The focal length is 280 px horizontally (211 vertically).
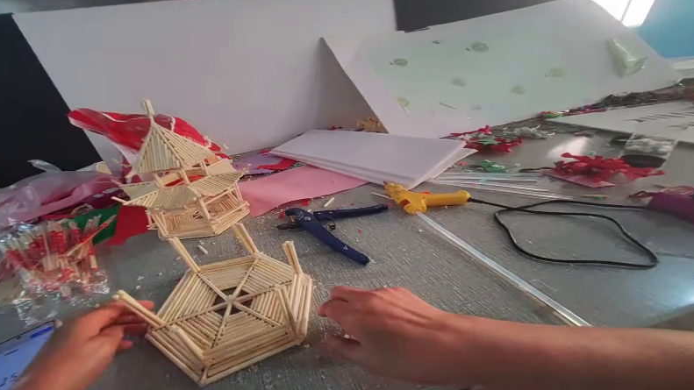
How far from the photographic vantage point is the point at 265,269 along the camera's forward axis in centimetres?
35.7

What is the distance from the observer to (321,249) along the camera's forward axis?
40.7cm

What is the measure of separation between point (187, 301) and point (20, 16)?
8.227 ft

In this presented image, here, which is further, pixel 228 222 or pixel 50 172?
pixel 50 172

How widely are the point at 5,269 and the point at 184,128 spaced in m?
0.456

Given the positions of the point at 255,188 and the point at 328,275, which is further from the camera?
the point at 255,188

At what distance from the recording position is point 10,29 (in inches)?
20.38

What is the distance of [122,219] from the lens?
0.506 meters

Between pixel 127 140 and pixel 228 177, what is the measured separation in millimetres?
301

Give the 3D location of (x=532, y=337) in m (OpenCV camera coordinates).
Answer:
(0.113, 0.120, 0.210)

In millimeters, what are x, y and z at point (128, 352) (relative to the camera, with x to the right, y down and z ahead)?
(-223, 216, 244)

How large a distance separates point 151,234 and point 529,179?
2.379ft

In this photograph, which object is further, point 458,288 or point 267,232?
point 267,232

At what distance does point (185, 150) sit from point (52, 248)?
12.47 inches

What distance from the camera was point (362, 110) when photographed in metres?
1.045

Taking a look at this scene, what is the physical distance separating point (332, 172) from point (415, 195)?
0.238m

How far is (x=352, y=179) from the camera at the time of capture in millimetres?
633

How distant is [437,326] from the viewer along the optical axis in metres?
0.213

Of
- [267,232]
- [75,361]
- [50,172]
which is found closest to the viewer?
[75,361]

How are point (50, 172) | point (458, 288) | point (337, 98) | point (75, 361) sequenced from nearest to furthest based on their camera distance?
point (75, 361), point (458, 288), point (50, 172), point (337, 98)

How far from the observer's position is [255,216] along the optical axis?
500mm

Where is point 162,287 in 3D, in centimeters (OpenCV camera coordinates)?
(-25.1, 16.9, 33.4)

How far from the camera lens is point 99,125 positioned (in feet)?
1.633
